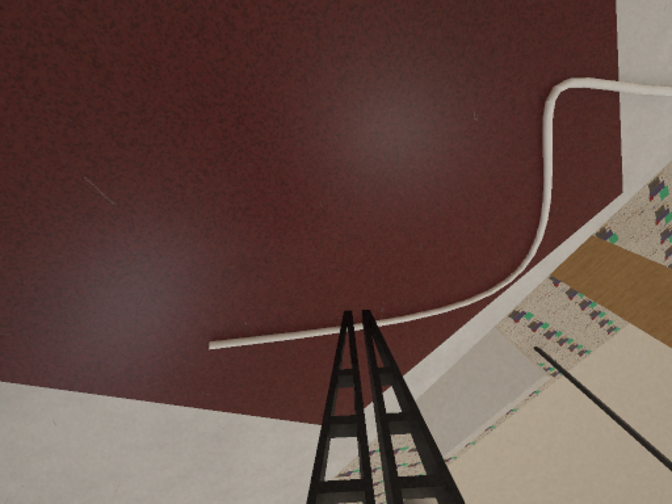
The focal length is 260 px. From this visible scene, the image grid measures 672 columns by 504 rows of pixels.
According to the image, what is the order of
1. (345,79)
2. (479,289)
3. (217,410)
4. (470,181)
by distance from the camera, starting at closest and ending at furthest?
1. (345,79)
2. (470,181)
3. (217,410)
4. (479,289)

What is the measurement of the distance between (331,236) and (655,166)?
0.951ft

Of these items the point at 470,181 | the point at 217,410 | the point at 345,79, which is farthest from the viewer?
the point at 217,410

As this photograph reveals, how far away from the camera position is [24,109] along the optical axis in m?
0.087

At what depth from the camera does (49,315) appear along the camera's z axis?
126 mm

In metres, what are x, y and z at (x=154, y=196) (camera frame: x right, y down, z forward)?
(-0.080, -0.024, 0.113)

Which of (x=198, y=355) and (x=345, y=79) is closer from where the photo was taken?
(x=345, y=79)

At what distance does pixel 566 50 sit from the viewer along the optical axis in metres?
0.138

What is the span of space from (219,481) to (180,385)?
175 mm

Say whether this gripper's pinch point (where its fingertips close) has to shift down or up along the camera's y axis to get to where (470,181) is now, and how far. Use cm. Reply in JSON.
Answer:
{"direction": "up", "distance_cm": 7.3}

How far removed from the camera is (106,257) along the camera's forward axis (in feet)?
0.394

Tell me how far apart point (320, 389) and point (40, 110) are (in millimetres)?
246

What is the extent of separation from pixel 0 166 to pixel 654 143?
1.283 feet

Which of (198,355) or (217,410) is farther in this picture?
(217,410)

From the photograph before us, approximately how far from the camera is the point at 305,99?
11.1 cm

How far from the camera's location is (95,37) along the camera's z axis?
84mm

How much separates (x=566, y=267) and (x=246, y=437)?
6.931 ft

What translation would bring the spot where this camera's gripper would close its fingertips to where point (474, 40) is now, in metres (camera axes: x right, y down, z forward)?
(0.055, -0.127, 0.002)

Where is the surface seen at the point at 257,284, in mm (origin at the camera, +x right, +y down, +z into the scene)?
(-47, 19, 154)

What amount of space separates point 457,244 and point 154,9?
0.652 ft

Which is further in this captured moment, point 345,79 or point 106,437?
point 106,437

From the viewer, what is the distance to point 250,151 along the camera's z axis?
0.115m

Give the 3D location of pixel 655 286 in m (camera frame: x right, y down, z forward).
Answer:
(1.664, 0.181, 1.340)

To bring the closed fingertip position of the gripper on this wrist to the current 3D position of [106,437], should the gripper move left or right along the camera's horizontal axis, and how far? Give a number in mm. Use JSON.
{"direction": "left", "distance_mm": 173}

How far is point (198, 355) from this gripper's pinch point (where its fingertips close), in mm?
118

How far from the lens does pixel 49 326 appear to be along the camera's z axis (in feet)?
0.421

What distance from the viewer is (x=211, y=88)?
10.0cm
